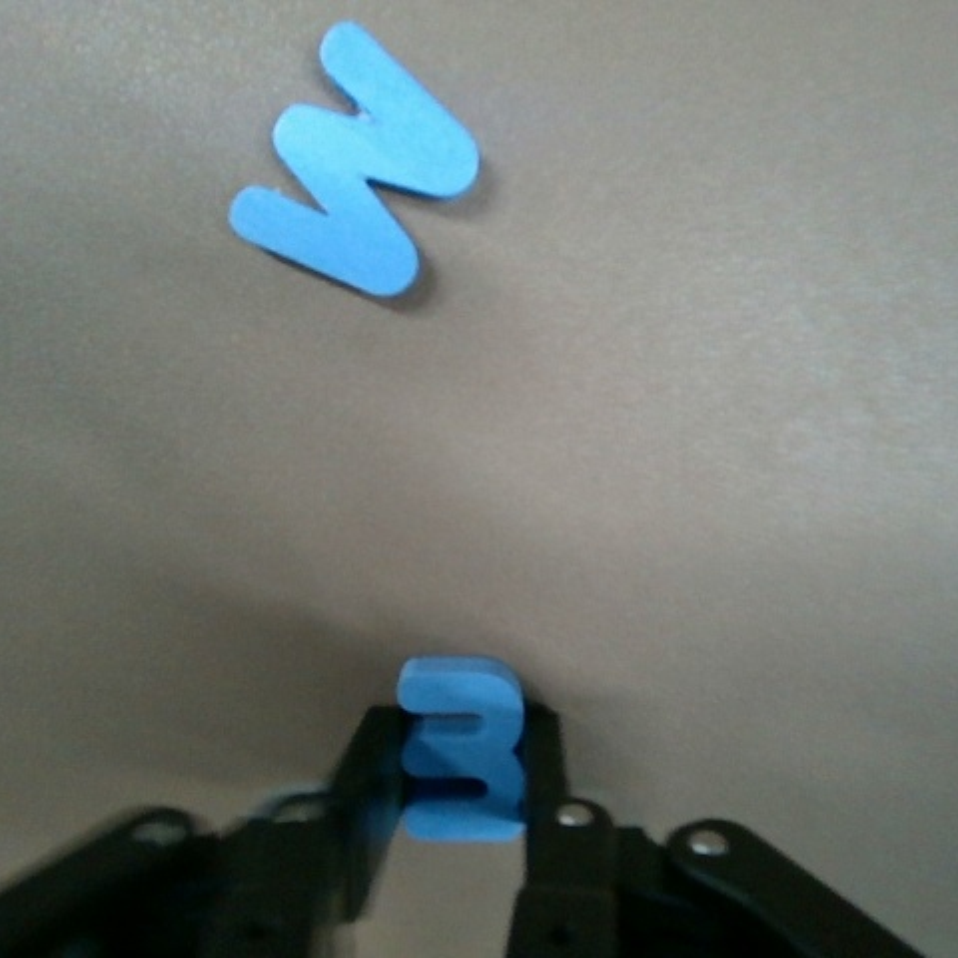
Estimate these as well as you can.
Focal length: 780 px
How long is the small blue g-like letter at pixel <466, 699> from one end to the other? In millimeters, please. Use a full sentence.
The maximum extent of the small blue g-like letter at pixel <466, 699> is roughly 38 millimeters.

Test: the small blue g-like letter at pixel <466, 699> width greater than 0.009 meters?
yep

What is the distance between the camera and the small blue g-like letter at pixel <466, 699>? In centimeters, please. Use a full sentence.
The range from the camera to the small blue g-like letter at pixel <466, 699> is 14.6 centimeters.

